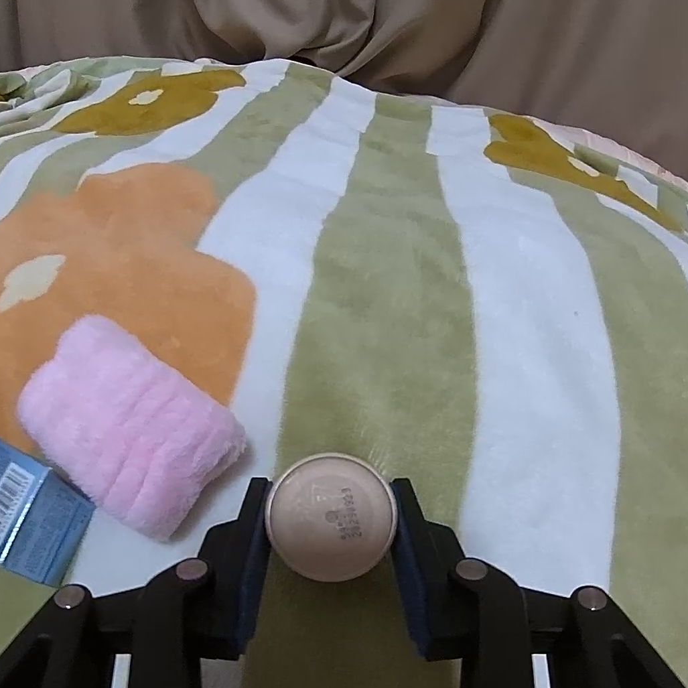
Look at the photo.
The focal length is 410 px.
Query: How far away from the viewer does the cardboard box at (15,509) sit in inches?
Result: 3.8 inches
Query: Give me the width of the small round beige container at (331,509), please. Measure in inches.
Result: 1.3 inches
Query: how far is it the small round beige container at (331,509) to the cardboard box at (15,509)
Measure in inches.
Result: 3.9 inches
